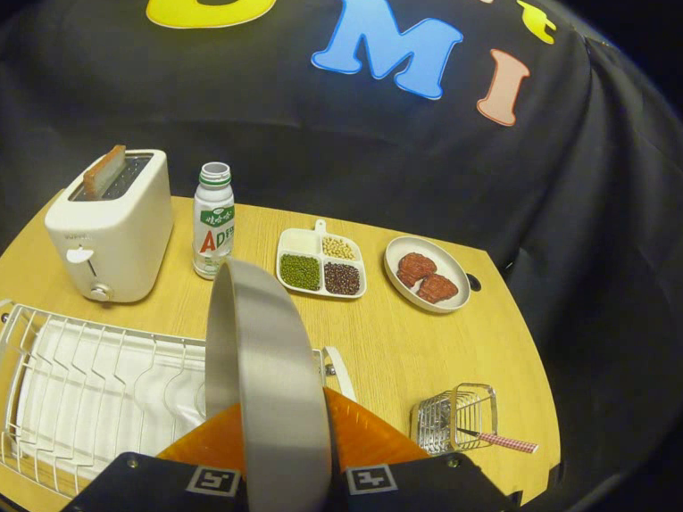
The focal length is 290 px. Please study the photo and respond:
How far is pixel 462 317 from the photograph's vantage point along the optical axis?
0.527 metres

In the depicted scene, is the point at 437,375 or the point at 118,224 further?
the point at 437,375

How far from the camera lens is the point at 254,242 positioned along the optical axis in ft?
1.627

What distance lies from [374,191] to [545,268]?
0.680 meters

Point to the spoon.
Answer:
[498, 439]

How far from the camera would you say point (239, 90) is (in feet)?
1.512

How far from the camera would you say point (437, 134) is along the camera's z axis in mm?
657

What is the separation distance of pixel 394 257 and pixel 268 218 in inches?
10.33

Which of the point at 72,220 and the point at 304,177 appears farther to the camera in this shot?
the point at 304,177

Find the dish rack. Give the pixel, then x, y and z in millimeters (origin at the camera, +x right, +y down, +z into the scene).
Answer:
[77,392], at (-297, 176, 192)

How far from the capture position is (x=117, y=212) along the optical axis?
0.770 ft

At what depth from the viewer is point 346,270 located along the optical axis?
49.9 cm

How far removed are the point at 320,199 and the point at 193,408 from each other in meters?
0.607

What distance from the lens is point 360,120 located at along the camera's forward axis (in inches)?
23.21

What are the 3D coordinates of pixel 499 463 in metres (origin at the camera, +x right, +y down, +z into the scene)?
(0.288, 0.376, 0.305)

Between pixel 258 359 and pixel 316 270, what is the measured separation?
1.282ft

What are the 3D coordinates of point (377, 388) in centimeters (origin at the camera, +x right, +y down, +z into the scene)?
(5.5, 20.5, 36.0)

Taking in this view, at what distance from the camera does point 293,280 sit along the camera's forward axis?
1.450 ft

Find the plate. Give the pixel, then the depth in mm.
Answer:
(269,375), 83 mm

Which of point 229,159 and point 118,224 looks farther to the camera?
point 229,159

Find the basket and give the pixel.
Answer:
(456, 417)
